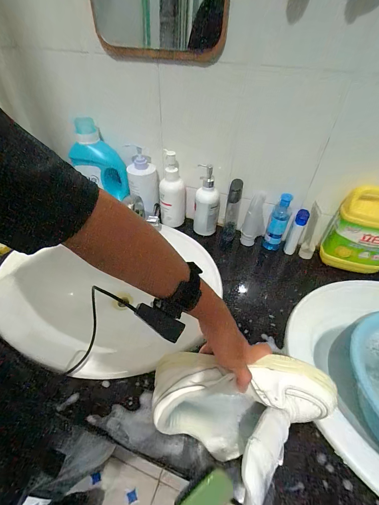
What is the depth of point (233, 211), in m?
0.647
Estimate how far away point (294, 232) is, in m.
0.626
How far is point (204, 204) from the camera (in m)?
0.641
